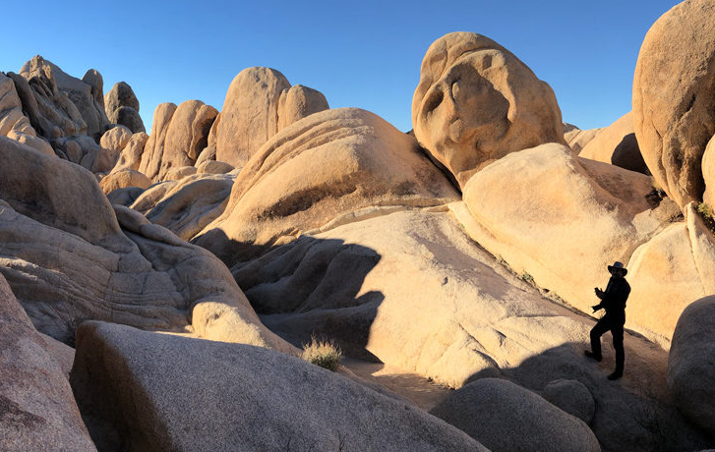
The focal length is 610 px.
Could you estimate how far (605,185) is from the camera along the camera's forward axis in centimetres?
854

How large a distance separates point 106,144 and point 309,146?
83.1 ft

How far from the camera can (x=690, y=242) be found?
6.92 m

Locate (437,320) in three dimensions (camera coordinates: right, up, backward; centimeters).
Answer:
(97, -115, -743)

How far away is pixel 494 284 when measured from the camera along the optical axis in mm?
7921

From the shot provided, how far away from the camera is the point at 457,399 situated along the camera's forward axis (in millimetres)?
4756

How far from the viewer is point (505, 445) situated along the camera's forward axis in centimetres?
425

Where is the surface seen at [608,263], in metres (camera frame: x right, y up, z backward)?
(3.13, -0.47, -7.54)

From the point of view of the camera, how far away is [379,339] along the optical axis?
7.95 metres

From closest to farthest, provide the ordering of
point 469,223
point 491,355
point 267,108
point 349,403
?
point 349,403 < point 491,355 < point 469,223 < point 267,108

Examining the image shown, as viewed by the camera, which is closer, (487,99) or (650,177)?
(650,177)

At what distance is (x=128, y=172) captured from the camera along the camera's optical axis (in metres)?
20.9

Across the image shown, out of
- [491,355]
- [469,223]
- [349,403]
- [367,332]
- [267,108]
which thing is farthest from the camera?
[267,108]

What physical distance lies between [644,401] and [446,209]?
5552 millimetres

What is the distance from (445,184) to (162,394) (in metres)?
9.49

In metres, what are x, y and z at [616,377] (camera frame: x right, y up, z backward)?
(2.51, -1.47, -5.90)

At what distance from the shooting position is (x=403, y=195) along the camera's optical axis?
11.1 metres

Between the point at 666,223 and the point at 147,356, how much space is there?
6770mm

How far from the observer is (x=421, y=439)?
3.28m

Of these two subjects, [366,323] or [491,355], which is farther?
[366,323]

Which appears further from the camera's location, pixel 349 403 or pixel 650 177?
pixel 650 177

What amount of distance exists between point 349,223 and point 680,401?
622 cm

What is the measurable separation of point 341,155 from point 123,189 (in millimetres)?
10123
